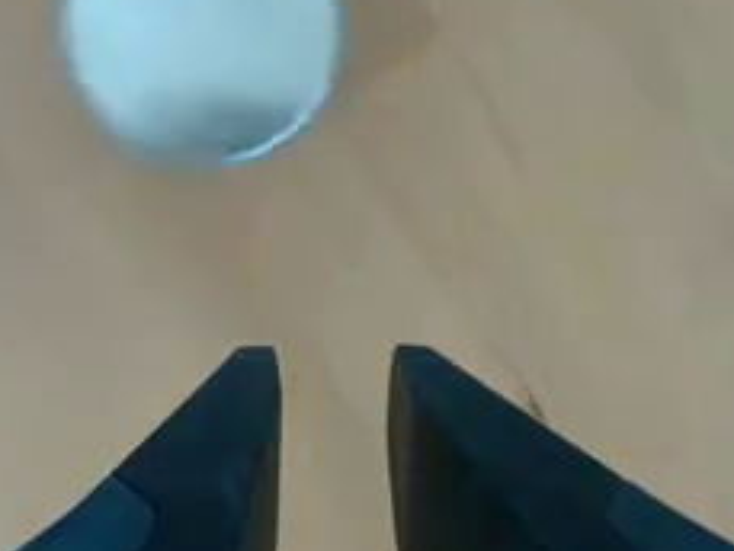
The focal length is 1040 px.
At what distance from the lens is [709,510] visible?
0.374m

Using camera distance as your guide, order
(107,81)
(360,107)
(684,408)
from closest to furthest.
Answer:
(107,81)
(360,107)
(684,408)

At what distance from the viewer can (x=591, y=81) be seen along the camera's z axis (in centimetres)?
35.0

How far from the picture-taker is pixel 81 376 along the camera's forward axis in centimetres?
33.9

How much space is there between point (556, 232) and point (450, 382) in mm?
264

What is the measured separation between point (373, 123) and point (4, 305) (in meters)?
0.136

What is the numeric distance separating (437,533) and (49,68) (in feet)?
0.900

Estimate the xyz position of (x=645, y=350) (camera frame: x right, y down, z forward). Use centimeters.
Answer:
(9.1, 2.4, 36.4)

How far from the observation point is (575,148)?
1.155ft

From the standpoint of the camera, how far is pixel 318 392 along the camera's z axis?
0.350 metres

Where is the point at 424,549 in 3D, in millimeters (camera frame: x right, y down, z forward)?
(5, 24, 93)

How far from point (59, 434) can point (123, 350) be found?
3.6 centimetres

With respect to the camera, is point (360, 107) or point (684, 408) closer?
point (360, 107)

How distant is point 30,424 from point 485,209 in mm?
167

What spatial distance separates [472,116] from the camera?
34.6 cm

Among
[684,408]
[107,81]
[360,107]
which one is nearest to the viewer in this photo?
[107,81]

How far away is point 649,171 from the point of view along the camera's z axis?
14.03 inches

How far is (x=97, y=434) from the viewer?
1.122ft

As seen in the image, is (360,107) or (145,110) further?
(360,107)

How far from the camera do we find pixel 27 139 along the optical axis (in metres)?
0.327

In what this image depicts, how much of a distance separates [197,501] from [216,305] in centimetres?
27.5

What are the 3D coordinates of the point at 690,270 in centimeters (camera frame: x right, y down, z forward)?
(10.6, -0.2, 36.3)
